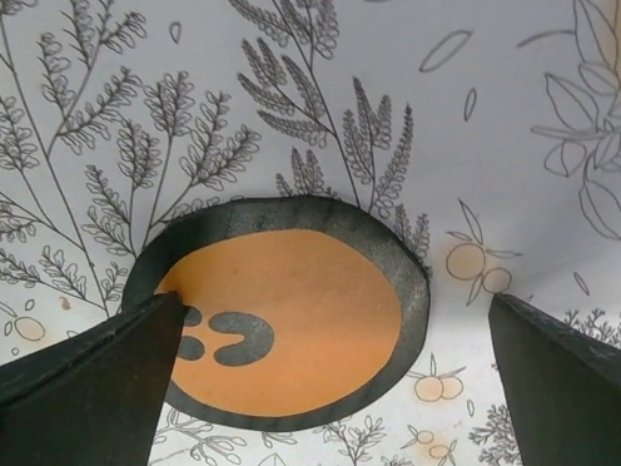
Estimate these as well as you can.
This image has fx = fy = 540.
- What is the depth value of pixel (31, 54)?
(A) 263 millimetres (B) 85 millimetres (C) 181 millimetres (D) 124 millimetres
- D
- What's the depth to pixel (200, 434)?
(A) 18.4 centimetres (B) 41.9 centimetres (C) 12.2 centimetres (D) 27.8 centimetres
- A
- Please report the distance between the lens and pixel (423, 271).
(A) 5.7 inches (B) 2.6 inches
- A
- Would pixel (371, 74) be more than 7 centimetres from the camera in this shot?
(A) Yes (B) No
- A
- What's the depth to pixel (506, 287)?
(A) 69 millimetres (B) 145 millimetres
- B
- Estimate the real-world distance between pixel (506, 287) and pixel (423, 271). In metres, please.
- 0.024 metres
